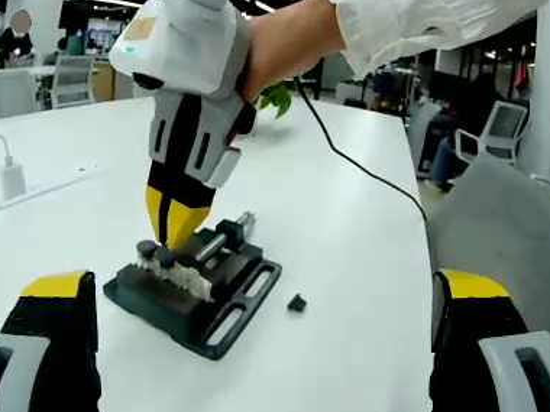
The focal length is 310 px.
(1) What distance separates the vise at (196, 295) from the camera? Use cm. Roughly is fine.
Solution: About 24 cm.
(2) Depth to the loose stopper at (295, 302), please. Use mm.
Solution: The camera is 298 mm from the loose stopper at (295, 302).
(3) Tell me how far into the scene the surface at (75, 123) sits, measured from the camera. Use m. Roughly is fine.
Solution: 0.75 m, roughly.
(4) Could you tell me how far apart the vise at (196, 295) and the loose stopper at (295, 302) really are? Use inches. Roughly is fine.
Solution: The distance is about 4 in.
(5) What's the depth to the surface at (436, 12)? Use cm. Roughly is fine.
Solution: That's 17 cm.
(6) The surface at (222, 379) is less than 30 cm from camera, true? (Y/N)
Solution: Y.
